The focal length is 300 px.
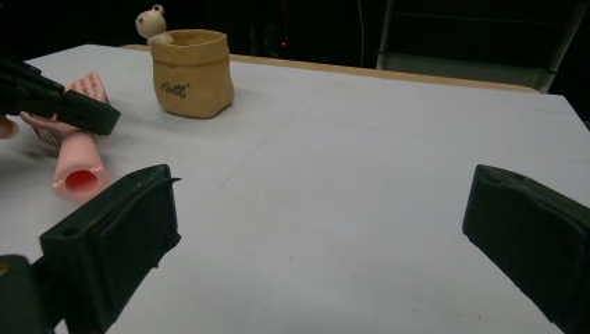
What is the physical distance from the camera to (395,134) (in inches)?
11.40

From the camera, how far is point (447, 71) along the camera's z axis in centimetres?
156.9

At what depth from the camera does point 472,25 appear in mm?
1422

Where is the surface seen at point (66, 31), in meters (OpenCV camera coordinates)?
(-0.922, -0.548, 1.212)

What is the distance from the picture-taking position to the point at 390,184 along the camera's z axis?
229 millimetres

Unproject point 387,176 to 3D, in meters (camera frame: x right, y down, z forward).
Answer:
(0.073, 0.007, 0.237)

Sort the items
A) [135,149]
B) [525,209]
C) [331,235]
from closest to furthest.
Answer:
[525,209] → [331,235] → [135,149]

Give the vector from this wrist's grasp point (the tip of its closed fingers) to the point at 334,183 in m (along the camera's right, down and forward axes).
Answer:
(0.022, 0.006, 0.118)

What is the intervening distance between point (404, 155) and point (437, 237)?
0.302 ft

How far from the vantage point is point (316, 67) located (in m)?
0.502

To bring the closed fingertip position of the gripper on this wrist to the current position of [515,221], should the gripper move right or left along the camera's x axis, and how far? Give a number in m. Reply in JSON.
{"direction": "right", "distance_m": 0.043}

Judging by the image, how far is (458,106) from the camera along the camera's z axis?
0.339 m

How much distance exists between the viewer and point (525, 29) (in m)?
1.343

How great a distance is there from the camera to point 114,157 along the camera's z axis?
0.264m

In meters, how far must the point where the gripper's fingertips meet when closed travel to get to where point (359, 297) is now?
0.078

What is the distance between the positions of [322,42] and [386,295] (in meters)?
1.800

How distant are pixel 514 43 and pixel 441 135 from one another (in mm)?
1503

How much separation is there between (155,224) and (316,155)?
0.194m

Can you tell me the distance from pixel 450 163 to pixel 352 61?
161.7cm

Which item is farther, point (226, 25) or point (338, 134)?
point (226, 25)

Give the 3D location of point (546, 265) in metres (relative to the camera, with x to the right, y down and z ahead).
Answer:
(0.055, 0.021, 0.065)

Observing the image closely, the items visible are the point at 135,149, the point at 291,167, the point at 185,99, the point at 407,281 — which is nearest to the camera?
the point at 407,281

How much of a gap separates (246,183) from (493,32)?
1.647 metres

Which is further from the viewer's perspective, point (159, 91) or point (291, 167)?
point (159, 91)

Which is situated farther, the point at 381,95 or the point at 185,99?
the point at 381,95

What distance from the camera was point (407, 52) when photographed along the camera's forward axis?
159.0 cm

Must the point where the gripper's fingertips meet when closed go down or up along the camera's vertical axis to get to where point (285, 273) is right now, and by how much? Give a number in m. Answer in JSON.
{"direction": "down", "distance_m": 0.052}
